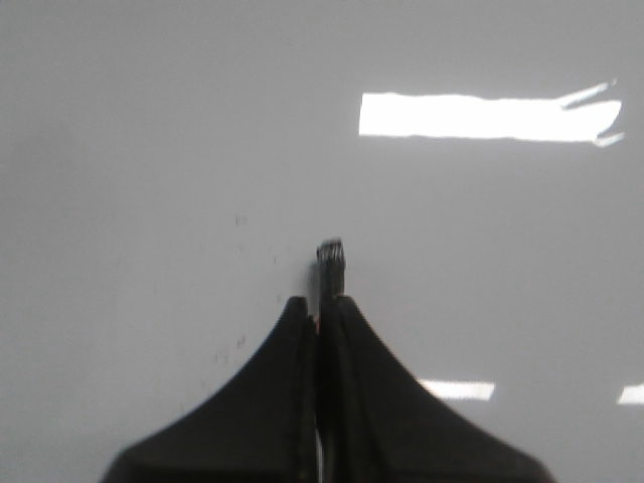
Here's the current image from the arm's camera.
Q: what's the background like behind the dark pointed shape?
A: it's a plain, flat grey surface with a few bright patches and some small faint specks.
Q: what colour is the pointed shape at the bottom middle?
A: black or very dark grey
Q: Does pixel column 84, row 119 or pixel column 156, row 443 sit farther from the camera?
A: Pixel column 84, row 119.
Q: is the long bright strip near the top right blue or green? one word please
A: white
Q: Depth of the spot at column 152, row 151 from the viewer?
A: 42 cm.
